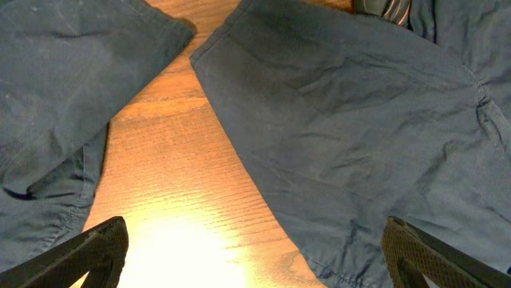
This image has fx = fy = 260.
the garment at (361, 108) fingertip range ... 250mm
